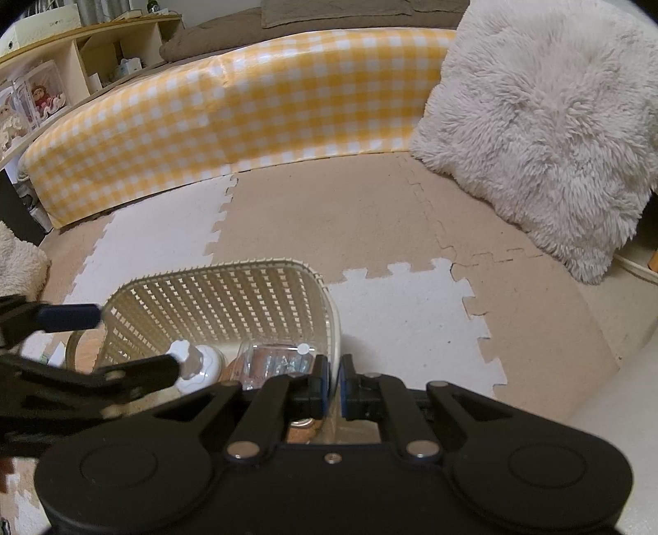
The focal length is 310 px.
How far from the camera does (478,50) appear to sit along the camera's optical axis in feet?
0.898

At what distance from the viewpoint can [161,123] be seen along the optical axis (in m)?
0.401

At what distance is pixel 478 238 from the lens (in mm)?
339

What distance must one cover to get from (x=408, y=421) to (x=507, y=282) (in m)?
0.285

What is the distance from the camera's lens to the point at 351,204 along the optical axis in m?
0.407

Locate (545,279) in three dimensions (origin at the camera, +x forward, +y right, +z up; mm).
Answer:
(288, 237, 7)

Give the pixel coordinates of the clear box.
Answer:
(275, 358)

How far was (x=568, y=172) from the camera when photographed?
0.238m

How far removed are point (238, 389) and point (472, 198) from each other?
1.350 feet

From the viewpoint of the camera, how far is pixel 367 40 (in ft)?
1.130

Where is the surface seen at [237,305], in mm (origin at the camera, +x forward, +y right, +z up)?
(215, -71, -14)

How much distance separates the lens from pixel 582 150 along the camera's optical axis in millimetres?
216

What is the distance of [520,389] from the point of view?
0.216 metres

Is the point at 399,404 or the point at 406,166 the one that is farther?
the point at 406,166

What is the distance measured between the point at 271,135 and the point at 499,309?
0.436m

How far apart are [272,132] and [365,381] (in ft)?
1.577

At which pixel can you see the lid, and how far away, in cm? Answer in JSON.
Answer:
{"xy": [201, 362], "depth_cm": 23.0}

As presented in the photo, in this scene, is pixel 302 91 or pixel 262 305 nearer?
pixel 262 305

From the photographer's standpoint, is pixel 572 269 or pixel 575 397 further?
pixel 572 269
